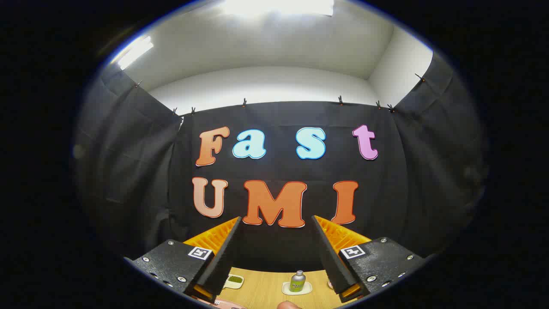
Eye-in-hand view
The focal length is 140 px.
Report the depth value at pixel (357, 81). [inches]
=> 70.5 in
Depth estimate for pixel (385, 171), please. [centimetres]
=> 77.1 cm
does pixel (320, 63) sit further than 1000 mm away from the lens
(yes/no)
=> yes
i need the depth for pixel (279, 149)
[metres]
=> 0.881 m
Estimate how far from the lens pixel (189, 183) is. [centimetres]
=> 87.0 cm
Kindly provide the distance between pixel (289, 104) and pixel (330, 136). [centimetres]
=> 44.1 cm
